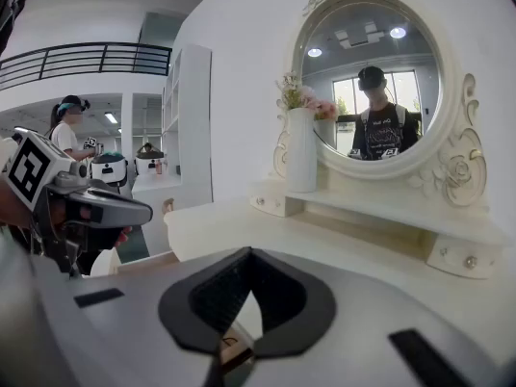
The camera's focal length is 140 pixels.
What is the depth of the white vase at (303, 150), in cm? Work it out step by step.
Actual size ≈ 7.6 cm
Opposite edges: (289, 150), (316, 150)
Size in pixels = 316 - 289 = 27 px
Depth = focal length * actual size / size in pixels = 140 * 7.6 / 27 = 39.4 cm
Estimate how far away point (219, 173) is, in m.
1.044
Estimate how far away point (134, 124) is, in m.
2.503
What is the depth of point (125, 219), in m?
0.139
